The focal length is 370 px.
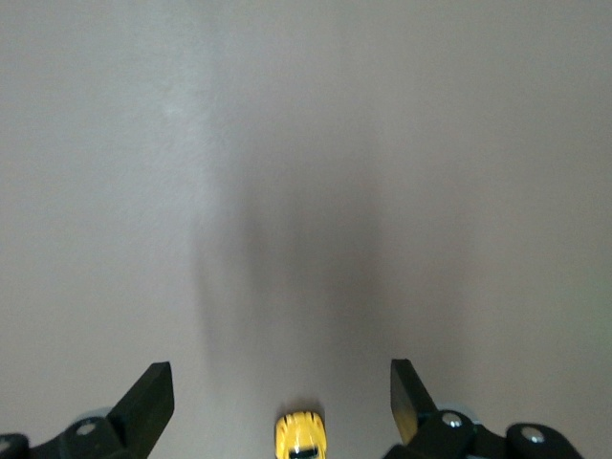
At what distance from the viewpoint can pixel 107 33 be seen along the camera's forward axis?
0.887 ft

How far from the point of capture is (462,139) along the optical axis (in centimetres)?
33.1

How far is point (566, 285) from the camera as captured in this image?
37.5 centimetres

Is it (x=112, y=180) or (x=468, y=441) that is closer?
(x=468, y=441)

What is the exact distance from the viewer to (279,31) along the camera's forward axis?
29.1 cm

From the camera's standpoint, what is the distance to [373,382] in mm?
354

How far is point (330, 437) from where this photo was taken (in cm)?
35.5

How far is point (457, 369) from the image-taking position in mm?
368

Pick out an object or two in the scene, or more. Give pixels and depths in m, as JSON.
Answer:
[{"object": "car", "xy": [299, 436], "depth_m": 0.316}]

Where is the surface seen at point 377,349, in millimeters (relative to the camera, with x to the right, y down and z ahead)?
(65, 112, 350)

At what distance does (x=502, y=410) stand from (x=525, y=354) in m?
0.065

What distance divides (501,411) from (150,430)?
385 mm

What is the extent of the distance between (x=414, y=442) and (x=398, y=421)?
0.050m

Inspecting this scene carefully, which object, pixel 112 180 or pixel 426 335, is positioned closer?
pixel 112 180

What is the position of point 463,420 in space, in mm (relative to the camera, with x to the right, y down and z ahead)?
(43, 53, 103)

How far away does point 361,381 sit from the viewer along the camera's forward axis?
0.352 m

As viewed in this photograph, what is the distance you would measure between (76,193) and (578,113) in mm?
447

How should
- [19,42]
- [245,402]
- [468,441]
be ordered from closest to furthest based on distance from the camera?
[468,441], [19,42], [245,402]
